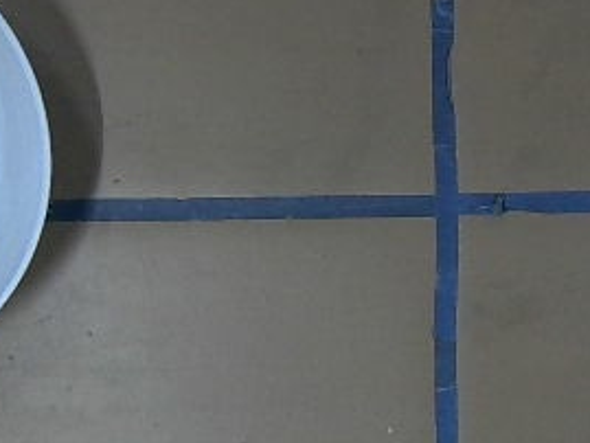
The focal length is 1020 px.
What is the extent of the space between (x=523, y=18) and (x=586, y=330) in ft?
0.467

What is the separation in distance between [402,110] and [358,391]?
0.423 ft

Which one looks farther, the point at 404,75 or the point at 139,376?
the point at 139,376

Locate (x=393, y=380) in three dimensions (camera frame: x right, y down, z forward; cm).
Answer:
(4.5, 7.3, 46.3)

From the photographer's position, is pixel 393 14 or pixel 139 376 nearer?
pixel 393 14

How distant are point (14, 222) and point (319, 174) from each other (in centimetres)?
13.4

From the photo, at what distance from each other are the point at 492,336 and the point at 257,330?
106 mm

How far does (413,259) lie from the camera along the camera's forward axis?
1.496 ft

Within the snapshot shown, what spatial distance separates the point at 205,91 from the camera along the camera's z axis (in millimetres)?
459

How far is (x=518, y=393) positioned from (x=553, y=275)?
57 mm

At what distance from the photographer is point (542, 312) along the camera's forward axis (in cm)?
45.1

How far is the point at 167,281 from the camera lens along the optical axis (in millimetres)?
470

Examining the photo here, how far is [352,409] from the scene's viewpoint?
18.36 inches

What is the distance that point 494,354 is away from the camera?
1.496 feet

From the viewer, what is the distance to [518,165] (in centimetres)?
44.6

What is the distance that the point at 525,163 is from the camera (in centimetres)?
44.5

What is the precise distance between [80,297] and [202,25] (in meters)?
0.134

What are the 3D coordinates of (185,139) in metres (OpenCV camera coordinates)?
(-0.048, -0.036, 0.462)

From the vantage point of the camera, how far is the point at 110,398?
1.571 feet

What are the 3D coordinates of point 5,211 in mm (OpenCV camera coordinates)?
(-126, -4, 468)
